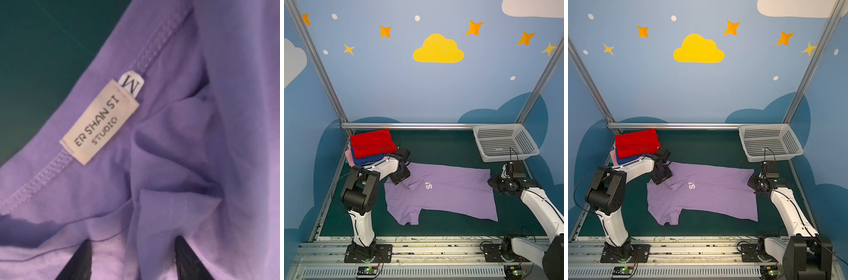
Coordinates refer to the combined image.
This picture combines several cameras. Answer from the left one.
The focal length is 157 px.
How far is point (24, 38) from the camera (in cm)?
6.7
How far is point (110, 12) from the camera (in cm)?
6.7
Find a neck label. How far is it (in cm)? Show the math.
Position in the image: (100, 123)
Opposite edges: (71, 154), (126, 90)
Apparent size = sqrt((126 - 71)^2 + (154 - 90)^2) = 84 px
Actual size: about 4.0 cm
Depth = focal length * actual size / apparent size = 157 * 4.0 / 84 = 7.5 cm
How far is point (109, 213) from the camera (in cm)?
8.6
